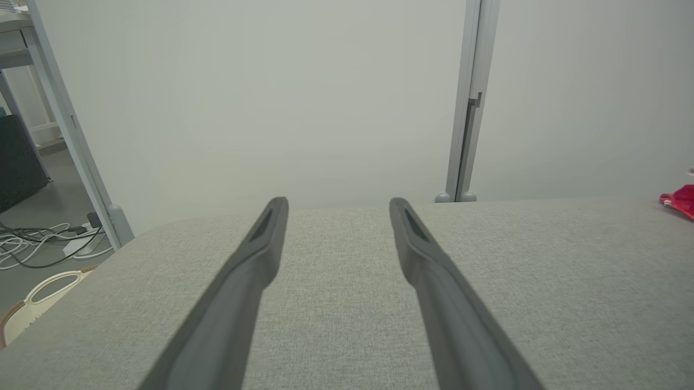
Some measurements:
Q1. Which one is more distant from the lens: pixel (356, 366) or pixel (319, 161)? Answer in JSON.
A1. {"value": "pixel (319, 161)"}

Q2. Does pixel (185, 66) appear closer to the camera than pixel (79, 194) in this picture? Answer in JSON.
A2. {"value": true}

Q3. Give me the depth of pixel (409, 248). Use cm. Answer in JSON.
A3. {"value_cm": 8.0}

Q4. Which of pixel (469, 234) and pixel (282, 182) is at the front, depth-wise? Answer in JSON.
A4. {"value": "pixel (469, 234)"}

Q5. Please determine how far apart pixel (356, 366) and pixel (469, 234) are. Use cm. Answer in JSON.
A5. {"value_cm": 22.0}

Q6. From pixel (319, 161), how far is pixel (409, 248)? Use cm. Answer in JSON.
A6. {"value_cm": 63.3}

